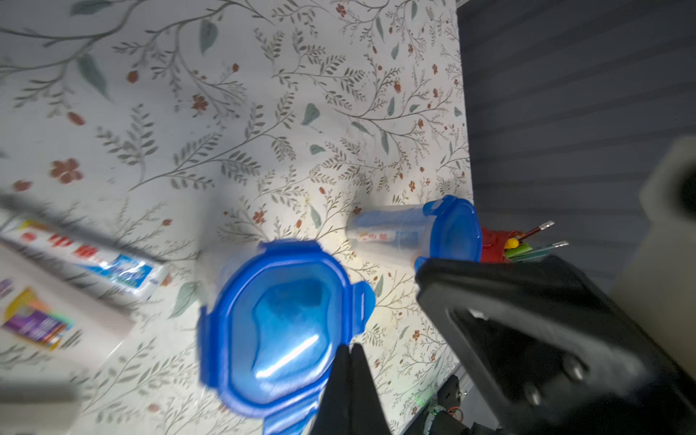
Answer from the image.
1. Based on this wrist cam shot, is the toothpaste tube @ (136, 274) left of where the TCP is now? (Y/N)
Y
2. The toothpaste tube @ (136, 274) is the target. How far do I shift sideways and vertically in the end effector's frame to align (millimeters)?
left: 169 and down: 39
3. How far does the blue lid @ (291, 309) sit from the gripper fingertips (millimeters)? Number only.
46
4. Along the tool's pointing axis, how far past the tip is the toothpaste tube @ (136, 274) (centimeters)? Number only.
9.4
